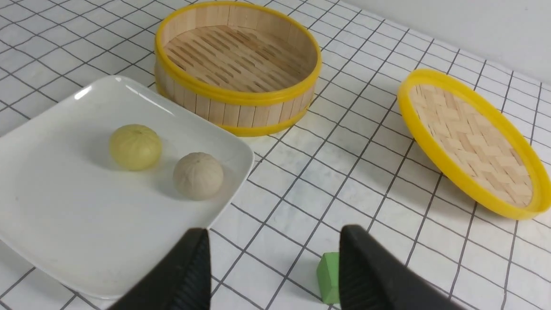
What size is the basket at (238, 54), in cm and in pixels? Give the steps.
Actual size ≈ 22.4 cm
Opposite edges: (160, 25), (310, 100)
Apparent size = sqrt((310 - 160)^2 + (100 - 25)^2) = 168 px
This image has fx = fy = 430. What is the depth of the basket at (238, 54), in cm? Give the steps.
Depth = focal length * actual size / apparent size = 430 * 22.4 / 168 = 57.3 cm
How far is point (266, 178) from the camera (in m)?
0.497
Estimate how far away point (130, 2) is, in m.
0.746
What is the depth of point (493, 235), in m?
0.480
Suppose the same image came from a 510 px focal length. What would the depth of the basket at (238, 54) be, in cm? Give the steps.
Depth = focal length * actual size / apparent size = 510 * 22.4 / 168 = 68.0 cm
